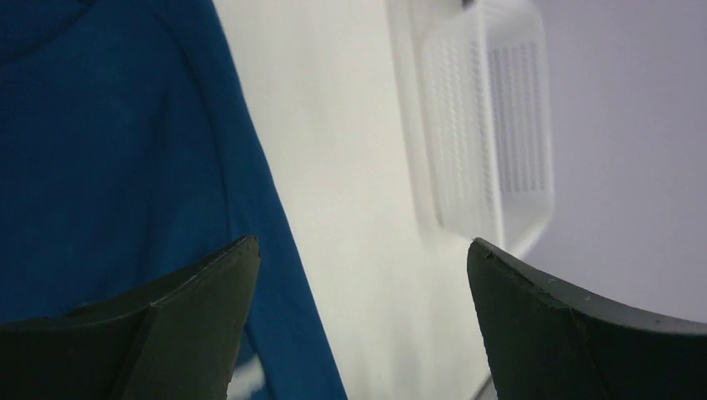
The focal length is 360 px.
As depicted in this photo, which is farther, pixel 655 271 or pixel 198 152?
pixel 655 271

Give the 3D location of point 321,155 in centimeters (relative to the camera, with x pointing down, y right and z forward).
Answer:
(-4.5, -3.8, 36.2)

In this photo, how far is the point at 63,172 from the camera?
209 millimetres

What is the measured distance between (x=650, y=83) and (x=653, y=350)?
62.5 centimetres

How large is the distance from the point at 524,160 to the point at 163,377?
658 millimetres

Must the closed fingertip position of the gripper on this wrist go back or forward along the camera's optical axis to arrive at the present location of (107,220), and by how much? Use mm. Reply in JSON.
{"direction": "forward", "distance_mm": 77}

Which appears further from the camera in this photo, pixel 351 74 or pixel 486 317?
pixel 351 74

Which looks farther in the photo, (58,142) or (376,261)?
(376,261)

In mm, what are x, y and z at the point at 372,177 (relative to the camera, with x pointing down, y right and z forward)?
(-26, 15, 420)

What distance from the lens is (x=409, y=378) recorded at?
19.01 inches

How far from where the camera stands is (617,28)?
521 millimetres

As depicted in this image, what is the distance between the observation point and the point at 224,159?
0.927 ft

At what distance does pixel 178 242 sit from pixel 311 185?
13.4cm

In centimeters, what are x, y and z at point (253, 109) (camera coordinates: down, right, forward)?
(-7.6, -9.0, 30.4)

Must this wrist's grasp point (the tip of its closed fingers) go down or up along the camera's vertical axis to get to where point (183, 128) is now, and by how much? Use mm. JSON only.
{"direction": "up", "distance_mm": 71}

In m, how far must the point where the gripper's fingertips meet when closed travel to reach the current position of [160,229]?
0.17

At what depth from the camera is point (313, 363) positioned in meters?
0.36

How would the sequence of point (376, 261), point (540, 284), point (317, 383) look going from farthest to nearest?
point (376, 261) → point (317, 383) → point (540, 284)

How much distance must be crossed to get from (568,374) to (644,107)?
612 millimetres

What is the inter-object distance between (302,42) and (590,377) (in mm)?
344

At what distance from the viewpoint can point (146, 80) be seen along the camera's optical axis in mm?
240

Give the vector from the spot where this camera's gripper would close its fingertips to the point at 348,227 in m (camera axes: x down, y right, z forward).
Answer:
(0.011, -0.012, 0.243)

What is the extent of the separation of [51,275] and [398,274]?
0.35 m

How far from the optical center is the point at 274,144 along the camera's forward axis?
0.32 meters

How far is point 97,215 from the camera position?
0.728 ft

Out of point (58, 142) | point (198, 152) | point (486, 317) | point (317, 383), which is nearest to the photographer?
point (486, 317)

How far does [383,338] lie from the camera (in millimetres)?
440
